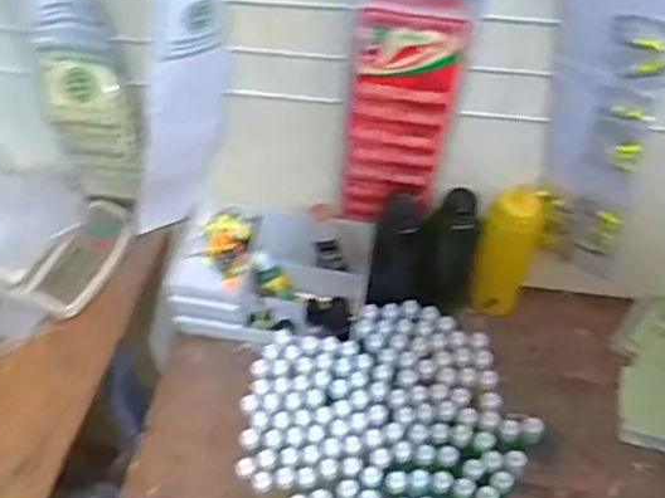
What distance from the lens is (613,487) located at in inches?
31.83

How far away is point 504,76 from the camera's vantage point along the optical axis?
72.8 cm

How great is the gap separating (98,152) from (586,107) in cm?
52.3

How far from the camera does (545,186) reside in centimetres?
82.2

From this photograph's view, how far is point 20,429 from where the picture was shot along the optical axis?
740 millimetres

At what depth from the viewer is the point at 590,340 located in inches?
36.31

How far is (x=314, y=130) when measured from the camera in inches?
32.90

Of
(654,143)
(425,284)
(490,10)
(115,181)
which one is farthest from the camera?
(425,284)

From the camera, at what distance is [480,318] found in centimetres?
93.0

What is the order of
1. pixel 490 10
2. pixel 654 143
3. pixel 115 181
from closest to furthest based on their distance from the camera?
pixel 490 10
pixel 654 143
pixel 115 181

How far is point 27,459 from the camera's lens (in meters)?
0.718

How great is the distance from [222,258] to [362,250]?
173mm

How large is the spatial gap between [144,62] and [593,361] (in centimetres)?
63.0

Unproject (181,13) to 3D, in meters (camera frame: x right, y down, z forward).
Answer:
(-0.140, -0.218, 0.666)

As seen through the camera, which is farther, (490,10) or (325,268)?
(325,268)

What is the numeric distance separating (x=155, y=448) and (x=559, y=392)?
476mm

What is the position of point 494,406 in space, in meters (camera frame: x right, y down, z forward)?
(0.175, 0.172, 0.812)

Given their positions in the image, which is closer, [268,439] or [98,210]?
[268,439]

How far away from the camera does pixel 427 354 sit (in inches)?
33.78

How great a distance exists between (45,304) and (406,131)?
446mm

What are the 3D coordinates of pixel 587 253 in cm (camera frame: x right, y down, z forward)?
(28.6, 0.4, 84.0)

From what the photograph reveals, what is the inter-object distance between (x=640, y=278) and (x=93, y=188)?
0.667 m

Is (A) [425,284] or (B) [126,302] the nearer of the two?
(B) [126,302]
